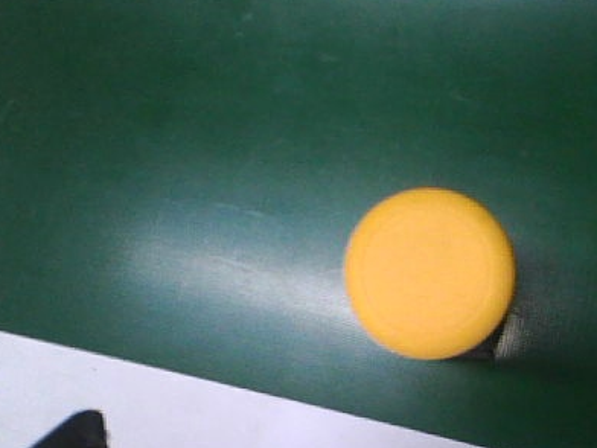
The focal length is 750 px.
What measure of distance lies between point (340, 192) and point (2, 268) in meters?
0.123

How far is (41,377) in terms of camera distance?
0.338m

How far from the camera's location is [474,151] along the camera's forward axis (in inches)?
9.39

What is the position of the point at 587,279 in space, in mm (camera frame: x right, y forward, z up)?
(88, 223, -17)

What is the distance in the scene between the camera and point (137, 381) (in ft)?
1.071

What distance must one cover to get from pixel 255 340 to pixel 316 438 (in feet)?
0.255

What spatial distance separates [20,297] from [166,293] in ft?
0.176

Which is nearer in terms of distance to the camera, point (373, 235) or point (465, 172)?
point (373, 235)

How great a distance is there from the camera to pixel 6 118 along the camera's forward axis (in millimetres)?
284

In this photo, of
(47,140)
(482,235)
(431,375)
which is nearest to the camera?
(482,235)

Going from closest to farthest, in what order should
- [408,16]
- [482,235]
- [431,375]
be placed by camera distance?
[482,235] < [431,375] < [408,16]

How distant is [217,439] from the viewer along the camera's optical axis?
313 mm

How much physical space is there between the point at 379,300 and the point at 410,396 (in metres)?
0.089

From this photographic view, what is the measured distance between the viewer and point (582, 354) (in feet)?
0.719

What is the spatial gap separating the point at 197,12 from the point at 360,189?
89 millimetres

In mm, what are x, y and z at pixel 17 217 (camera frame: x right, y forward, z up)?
(-99, 275, 2)

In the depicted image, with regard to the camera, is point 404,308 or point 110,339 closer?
point 404,308

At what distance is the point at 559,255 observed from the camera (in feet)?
0.742

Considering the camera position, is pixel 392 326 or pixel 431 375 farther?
pixel 431 375

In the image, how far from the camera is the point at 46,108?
281 mm

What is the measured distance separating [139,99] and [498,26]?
12.6 cm

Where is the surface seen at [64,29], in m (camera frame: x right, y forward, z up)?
(-0.085, 0.285, 0.071)

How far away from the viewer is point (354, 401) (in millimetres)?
234
